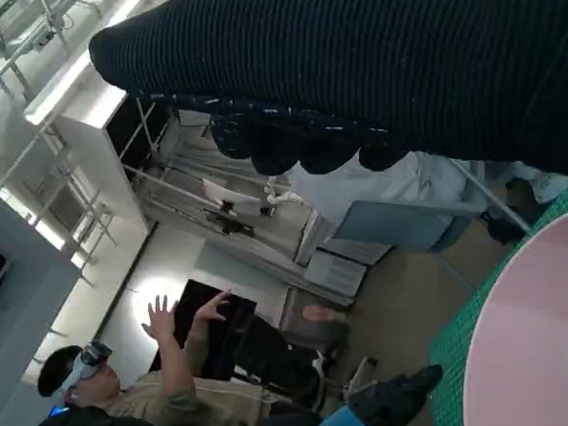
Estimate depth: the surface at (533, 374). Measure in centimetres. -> About 28.7 cm
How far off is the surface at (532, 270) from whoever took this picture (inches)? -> About 11.4 in
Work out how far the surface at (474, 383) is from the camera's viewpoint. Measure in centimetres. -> About 28.4 cm
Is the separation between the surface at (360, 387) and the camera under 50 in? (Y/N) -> N
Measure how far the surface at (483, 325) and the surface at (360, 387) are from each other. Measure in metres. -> About 2.866 m
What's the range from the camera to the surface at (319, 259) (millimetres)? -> About 4390 mm
